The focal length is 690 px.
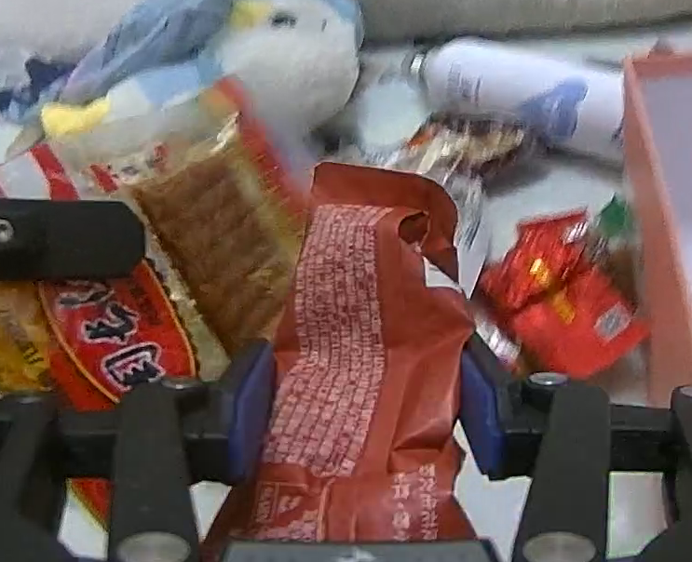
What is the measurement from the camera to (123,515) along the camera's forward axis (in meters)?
0.07

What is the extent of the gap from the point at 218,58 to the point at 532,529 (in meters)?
0.47

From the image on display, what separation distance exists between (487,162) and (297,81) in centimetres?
14.8

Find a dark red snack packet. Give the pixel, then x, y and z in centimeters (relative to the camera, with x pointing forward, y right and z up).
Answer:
(348, 357), at (14.0, 0.1, -1.6)

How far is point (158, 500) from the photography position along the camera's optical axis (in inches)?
2.71

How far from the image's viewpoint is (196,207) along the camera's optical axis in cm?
18.4

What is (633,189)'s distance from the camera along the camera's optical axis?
0.33 m

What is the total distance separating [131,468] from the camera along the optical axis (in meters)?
0.07

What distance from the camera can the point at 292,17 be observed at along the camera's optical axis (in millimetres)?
486

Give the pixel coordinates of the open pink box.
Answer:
(646, 208)

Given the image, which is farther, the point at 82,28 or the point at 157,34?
the point at 82,28

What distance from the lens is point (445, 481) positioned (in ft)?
0.39

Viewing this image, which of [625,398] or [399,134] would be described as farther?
[399,134]

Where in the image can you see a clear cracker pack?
(199, 227)

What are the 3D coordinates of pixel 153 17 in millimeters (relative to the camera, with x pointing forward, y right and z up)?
(482, -148, 197)

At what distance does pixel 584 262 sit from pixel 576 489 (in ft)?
0.99

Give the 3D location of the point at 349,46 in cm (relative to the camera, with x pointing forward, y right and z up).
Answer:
(50.4, 0.2, 17.8)

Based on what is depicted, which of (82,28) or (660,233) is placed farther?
(82,28)

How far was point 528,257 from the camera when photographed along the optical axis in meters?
0.36

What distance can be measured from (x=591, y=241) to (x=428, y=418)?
0.28m
